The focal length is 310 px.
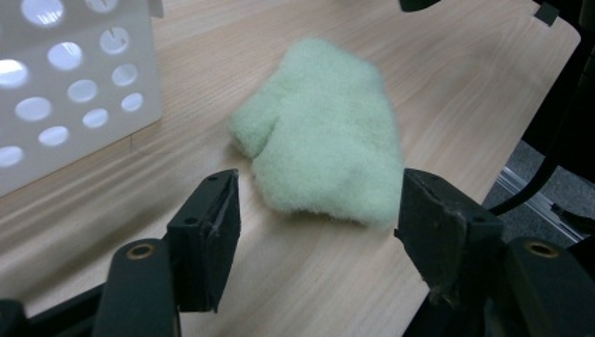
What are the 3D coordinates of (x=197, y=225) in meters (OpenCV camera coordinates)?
(-0.022, 0.013, 0.067)

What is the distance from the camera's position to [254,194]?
0.14 metres

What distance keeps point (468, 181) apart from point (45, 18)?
0.20 metres

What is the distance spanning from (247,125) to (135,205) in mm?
59

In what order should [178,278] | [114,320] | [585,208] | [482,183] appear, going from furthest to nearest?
[585,208], [482,183], [178,278], [114,320]

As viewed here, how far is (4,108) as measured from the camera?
0.09 metres

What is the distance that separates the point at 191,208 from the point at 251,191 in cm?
6.8

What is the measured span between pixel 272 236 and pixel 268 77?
0.10 m

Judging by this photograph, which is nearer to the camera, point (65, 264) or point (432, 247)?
point (432, 247)

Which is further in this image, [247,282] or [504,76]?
[504,76]

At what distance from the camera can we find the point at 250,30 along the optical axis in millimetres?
203

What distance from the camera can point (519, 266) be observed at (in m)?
0.06

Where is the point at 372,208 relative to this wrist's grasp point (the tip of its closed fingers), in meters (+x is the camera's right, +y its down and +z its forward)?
(0.022, 0.010, 0.016)

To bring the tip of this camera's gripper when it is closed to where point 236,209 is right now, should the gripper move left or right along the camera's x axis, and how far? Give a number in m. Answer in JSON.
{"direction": "left", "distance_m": 0.029}

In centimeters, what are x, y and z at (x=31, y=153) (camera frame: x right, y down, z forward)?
(-9.7, -0.5, 11.0)

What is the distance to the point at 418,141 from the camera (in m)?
0.19

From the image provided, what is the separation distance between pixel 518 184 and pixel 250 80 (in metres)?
1.14

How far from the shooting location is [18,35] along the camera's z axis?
7.9 cm

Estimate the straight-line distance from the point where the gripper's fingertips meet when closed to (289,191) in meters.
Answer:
0.02

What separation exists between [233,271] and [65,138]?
8.3 centimetres

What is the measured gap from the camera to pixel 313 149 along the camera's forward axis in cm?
13.3

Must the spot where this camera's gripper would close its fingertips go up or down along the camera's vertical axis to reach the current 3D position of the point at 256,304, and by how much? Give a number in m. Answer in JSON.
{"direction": "down", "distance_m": 0.045}

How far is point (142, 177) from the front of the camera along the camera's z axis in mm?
134

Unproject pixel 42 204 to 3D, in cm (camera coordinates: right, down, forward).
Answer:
(-10.0, 1.4, 11.9)

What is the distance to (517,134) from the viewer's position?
213 millimetres

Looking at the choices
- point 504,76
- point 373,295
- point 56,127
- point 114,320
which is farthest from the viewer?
point 504,76

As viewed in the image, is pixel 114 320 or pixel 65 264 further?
pixel 65 264
